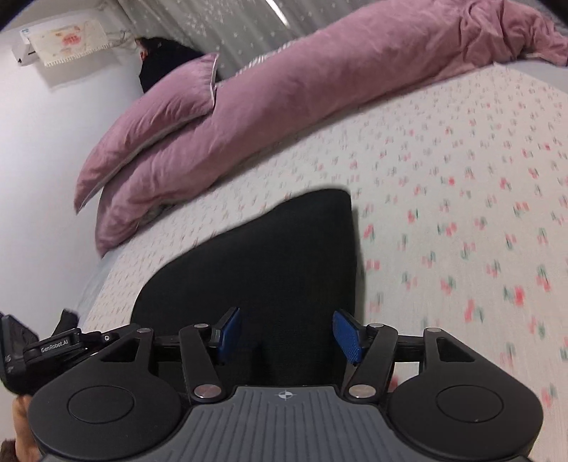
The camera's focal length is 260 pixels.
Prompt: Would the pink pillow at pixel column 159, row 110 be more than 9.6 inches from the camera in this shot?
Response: Yep

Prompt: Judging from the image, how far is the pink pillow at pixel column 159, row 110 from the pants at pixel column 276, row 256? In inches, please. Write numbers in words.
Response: Twenty-three inches

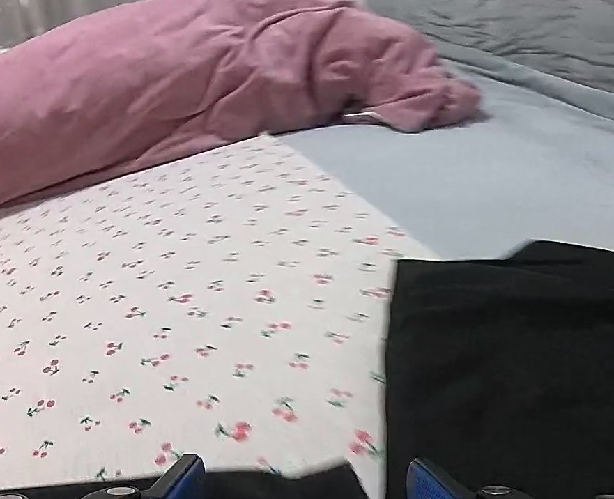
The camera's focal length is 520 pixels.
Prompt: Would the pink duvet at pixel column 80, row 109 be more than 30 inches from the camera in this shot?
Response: Nope

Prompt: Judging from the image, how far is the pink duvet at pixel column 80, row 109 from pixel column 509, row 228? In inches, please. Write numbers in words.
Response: Twenty inches

